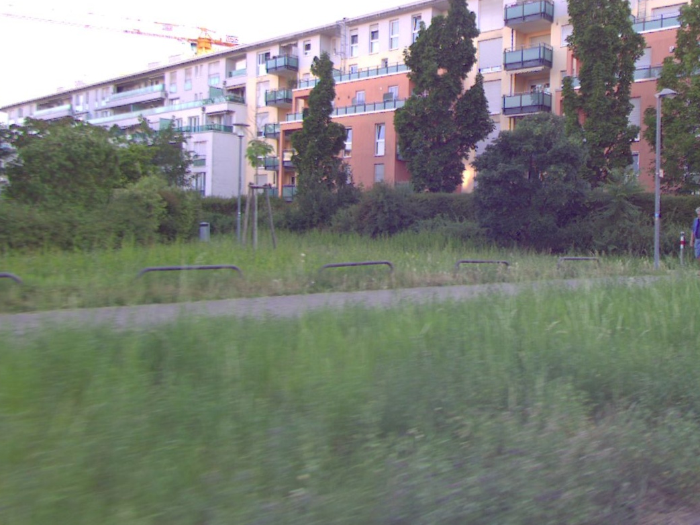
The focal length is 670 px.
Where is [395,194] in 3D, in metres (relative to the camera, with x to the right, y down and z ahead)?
(2.08, -2.94, 29.65)

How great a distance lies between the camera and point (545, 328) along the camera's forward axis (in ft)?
21.8

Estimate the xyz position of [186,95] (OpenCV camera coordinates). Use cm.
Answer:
(-1712, -1709, 7301)

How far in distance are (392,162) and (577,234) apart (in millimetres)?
25185

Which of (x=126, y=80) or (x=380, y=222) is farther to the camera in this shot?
(x=126, y=80)

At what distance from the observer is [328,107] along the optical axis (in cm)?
4384

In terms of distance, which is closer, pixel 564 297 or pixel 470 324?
pixel 470 324

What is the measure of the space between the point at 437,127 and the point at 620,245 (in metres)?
16.0

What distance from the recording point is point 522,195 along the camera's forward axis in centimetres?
2171

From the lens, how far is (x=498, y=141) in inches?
885

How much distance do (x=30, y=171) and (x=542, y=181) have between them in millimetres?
15115

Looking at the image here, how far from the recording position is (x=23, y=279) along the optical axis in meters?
9.18

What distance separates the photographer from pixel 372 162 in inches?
1884

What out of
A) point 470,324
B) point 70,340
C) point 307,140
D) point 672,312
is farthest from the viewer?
point 307,140

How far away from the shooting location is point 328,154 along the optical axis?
4345cm

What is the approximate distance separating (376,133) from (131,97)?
142 ft

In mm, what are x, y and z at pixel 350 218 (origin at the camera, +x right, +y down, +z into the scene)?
(72, -1949, 30935)

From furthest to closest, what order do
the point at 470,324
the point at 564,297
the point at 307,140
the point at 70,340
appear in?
the point at 307,140 > the point at 564,297 > the point at 470,324 > the point at 70,340

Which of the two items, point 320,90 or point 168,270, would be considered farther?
point 320,90

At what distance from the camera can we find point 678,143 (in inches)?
935

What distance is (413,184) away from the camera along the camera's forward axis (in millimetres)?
33136

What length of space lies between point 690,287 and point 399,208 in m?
21.5

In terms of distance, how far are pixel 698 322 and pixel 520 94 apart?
37.7m
